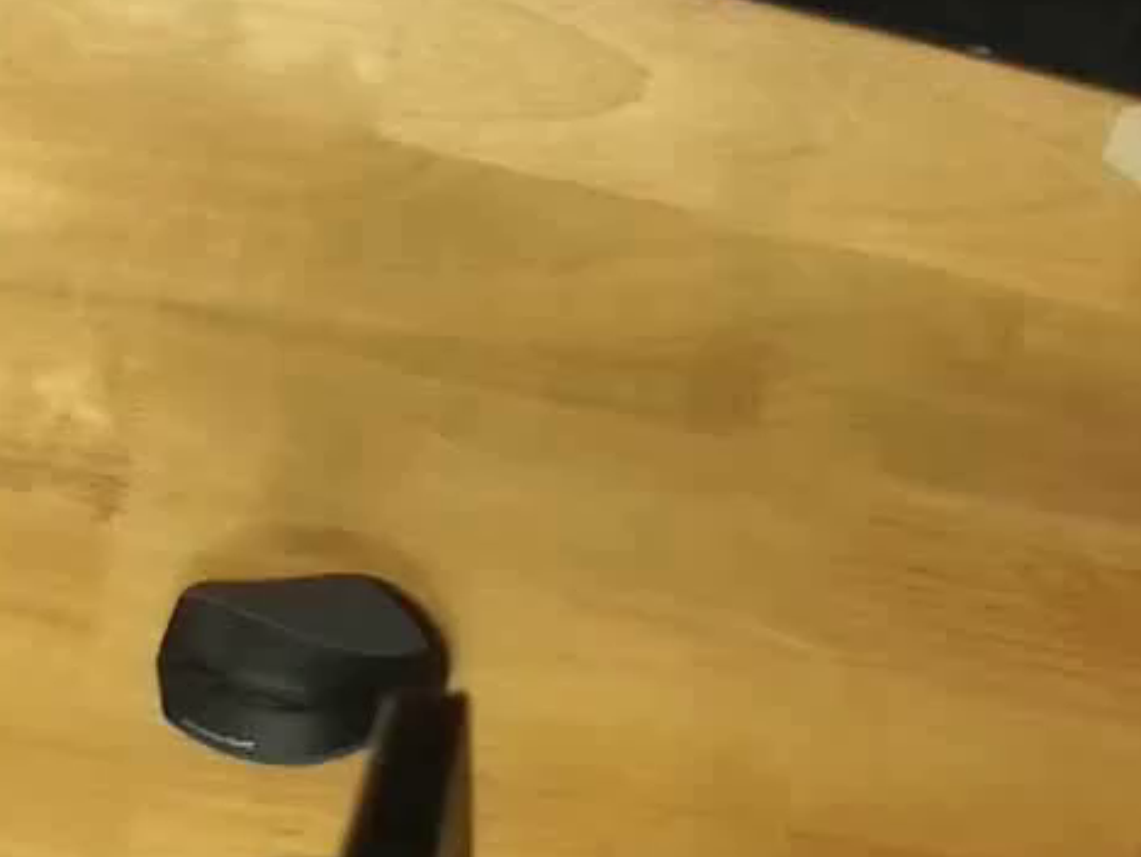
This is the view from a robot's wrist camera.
- Does the black wireless mouse have a width larger than 4 cm?
[A] Yes
[B] No
- [A] Yes
- Report the longest visible dimension of the black wireless mouse.
[A] 21.0 cm
[B] 2.6 cm
[C] 5.2 cm
[D] 10.4 cm
- [D] 10.4 cm
